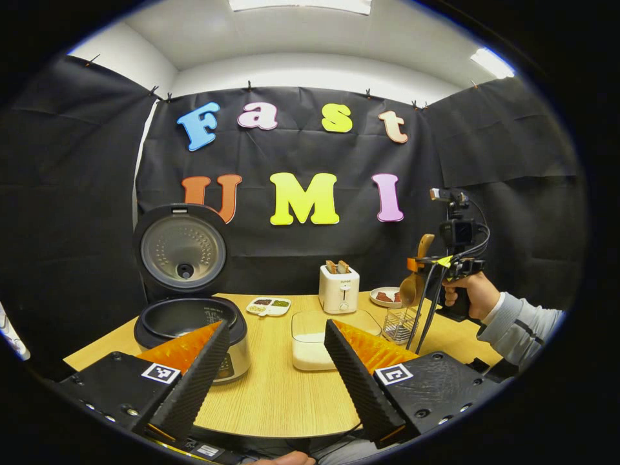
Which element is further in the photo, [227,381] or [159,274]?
[159,274]

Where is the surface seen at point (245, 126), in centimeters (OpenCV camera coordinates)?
(-31.7, -63.2, 90.5)

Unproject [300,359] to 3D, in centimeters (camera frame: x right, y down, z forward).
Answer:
(-1.1, 29.3, 34.6)

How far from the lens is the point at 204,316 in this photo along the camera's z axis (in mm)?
407

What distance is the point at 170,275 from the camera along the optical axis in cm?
39.0

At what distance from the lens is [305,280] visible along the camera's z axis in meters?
0.952

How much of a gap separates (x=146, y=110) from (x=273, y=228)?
110.8 cm

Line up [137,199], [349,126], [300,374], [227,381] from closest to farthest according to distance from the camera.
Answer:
1. [227,381]
2. [300,374]
3. [137,199]
4. [349,126]

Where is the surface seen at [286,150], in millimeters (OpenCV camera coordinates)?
(-108, -465, 947)

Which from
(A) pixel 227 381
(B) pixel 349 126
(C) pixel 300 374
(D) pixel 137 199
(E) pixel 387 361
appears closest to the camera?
(E) pixel 387 361

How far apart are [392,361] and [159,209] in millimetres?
445

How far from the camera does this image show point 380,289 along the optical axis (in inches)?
32.68

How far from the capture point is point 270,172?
0.935 m

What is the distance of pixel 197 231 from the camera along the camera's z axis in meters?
0.394

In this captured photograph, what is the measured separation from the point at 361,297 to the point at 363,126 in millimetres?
1017

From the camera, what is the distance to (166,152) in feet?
2.695

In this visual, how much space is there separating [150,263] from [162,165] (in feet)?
2.576

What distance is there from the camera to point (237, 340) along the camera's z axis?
0.286 m

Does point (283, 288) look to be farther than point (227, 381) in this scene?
Yes

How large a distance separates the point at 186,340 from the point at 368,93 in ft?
5.017

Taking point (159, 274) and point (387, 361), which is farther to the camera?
point (159, 274)

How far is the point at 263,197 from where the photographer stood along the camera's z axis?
3.057ft

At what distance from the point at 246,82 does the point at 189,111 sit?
1.360ft
